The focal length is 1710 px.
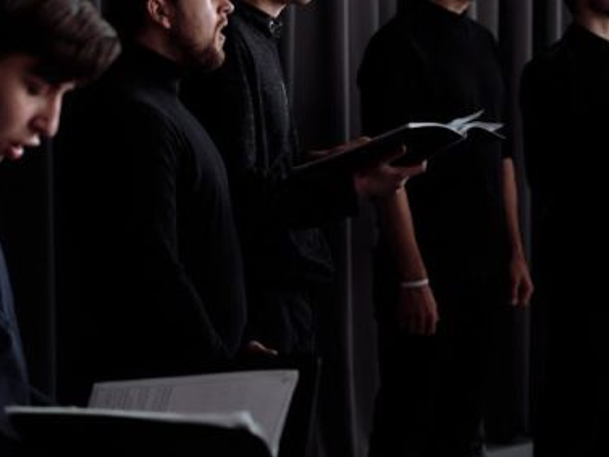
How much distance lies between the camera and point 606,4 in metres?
3.59

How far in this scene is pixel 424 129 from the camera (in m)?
2.69

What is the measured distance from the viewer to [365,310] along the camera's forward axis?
15.1 feet

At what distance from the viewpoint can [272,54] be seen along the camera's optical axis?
292 cm

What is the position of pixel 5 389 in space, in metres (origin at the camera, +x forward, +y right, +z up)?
(1.61, -0.28, -0.15)

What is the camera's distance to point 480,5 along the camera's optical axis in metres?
4.80

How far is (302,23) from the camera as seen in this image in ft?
14.4

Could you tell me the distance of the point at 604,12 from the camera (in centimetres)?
361

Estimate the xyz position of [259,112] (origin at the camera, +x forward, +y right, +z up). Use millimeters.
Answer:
(2841, -76, 194)

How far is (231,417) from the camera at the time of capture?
1.48 meters

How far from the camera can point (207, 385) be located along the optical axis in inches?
73.0

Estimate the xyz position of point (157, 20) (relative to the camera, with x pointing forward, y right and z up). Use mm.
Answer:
(2491, -215, 305)
